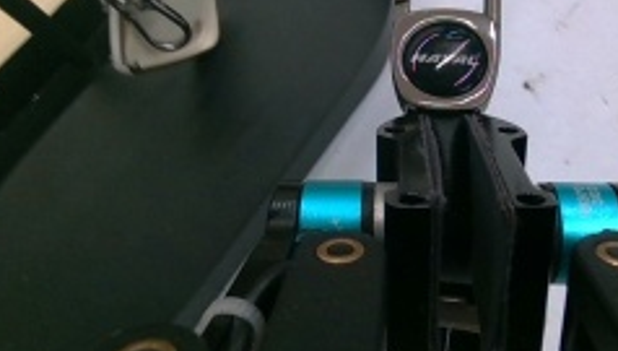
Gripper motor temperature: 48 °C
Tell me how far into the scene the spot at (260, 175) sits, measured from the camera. 29 cm.
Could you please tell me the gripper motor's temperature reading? The gripper motor temperature reads 48 °C.
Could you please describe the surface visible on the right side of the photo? It is a pale, whitish surface with a few dark marks.
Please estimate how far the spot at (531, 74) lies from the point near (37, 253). 26 cm.
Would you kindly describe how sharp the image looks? Slightly blurry and low resolution
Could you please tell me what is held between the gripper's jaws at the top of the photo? A metal tag with a round black emblem
